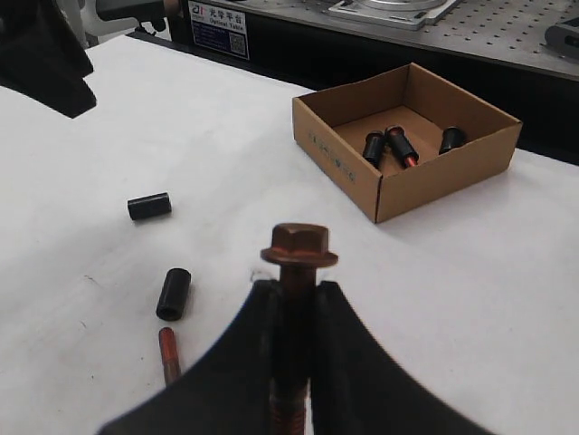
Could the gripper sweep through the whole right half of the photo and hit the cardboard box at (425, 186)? Yes.
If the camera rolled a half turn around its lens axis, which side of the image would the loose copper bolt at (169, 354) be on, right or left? Right.
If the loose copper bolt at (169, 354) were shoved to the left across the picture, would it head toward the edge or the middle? The edge.
